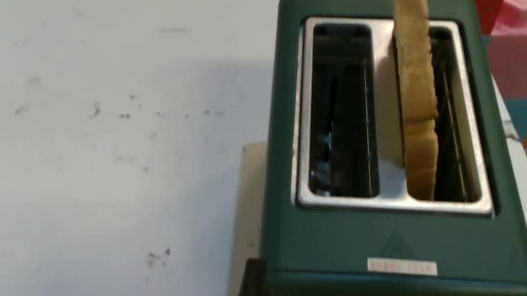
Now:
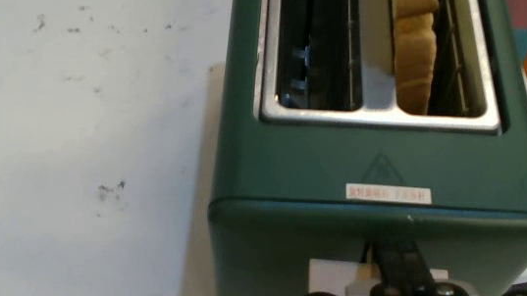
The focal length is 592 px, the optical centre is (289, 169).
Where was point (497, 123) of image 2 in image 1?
[490, 207]
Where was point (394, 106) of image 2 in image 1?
[405, 193]
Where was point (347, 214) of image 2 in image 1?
[369, 283]
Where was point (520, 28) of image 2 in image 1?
[526, 98]
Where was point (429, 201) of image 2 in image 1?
[435, 273]
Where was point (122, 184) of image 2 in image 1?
[167, 252]
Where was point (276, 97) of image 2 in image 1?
[309, 186]
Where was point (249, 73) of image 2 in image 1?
[287, 166]
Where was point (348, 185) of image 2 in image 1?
[369, 259]
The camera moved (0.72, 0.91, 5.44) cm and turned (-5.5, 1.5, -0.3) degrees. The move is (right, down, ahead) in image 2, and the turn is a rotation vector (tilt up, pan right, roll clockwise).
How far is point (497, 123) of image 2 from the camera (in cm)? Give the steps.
Match in image 1: (490, 207)
Lens distortion: small
With the camera's turn undone = (490, 207) rotated by (5.5, -1.5, 0.3) degrees = (472, 151)
Parallax in y = 151 - 123 = 28 px
Pixels from centre = 151 - 169 = -18 px
Depth = (focal length × move down - pixels from centre × move ahead) / parallax = (592 × 0.91 - (-18) × 5.44) / 28 = (538.72 - (-97.92)) / 28 = 636.64 / 28 = 22.7 cm
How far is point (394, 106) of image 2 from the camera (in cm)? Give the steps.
Match in image 1: (405, 193)
Lens distortion: small
With the camera's turn undone = (405, 193) rotated by (5.5, -1.5, 0.3) degrees = (389, 137)
Parallax in y = 137 - 106 = 31 px
Pixels from centre = 137 - 169 = -32 px
Depth = (focal length × move down - pixels from centre × move ahead) / parallax = (592 × 0.91 - (-32) × 5.44) / 31 = (538.72 - (-174.08)) / 31 = 712.8 / 31 = 23.0 cm
